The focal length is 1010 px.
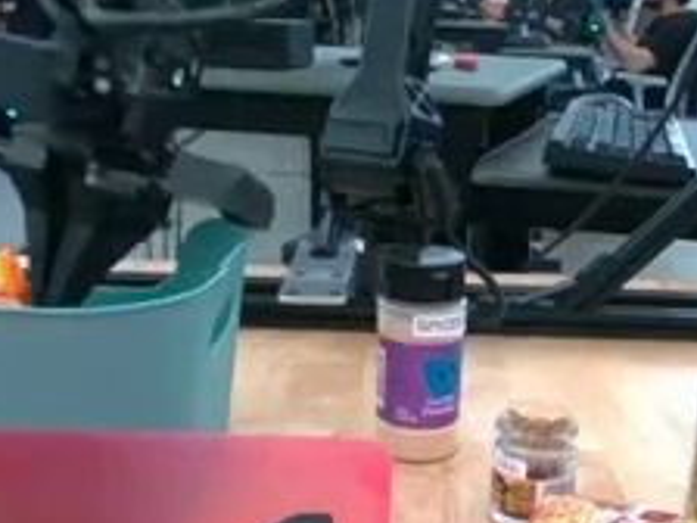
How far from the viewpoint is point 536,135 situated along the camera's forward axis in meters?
1.183

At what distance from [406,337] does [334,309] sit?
0.226m

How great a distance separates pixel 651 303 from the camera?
78.0 cm

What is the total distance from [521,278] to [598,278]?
100 millimetres

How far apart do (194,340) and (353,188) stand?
284 mm

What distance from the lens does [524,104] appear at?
1.239m

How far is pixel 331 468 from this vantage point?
0.403 m

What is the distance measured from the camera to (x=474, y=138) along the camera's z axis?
1085 mm

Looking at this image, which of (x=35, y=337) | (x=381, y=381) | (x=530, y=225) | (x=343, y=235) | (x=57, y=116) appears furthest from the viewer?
(x=530, y=225)

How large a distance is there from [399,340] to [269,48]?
2.401 feet

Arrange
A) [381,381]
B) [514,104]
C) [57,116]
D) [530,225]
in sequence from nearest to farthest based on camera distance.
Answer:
[57,116], [381,381], [530,225], [514,104]

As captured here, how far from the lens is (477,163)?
108.3 centimetres

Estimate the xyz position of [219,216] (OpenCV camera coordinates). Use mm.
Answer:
(-64, -22, 536)

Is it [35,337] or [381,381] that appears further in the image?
[381,381]

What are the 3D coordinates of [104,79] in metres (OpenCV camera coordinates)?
(-0.108, -0.081, 0.486)

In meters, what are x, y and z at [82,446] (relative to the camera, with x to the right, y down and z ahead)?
(-0.103, 0.074, 0.409)

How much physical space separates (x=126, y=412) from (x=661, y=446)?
302mm

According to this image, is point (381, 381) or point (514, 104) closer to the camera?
point (381, 381)

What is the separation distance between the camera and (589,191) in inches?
39.42

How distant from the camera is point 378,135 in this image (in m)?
0.681

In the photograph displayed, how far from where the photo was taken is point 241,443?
0.405 m

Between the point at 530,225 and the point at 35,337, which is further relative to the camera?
the point at 530,225

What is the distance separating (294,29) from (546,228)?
387 millimetres
